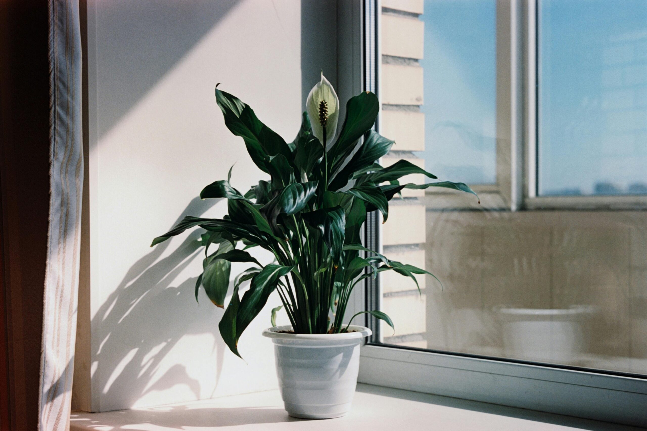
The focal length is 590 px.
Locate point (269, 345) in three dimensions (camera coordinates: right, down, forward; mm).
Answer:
(-143, 346, 1575)

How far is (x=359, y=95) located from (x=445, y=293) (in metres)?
0.60

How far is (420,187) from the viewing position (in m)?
1.27

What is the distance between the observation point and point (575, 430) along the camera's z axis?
117cm

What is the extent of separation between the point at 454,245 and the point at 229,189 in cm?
61

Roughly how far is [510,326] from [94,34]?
45.7 inches

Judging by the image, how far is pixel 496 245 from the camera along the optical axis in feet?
4.69

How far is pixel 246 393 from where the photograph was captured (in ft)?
5.00

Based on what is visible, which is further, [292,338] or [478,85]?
[478,85]

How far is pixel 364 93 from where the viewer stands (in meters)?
1.20

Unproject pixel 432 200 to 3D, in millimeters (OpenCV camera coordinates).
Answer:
(287, -40, 1563)

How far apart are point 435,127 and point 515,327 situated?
1.79ft

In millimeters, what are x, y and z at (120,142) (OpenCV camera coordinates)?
(-463, -167, 1352)

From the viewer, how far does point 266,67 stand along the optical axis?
5.28ft

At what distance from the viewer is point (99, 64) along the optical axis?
1326mm

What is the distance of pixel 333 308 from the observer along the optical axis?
1.44 metres

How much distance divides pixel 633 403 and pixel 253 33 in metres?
1.25

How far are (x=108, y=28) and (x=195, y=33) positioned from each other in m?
0.22

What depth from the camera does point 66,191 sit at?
1.14 m
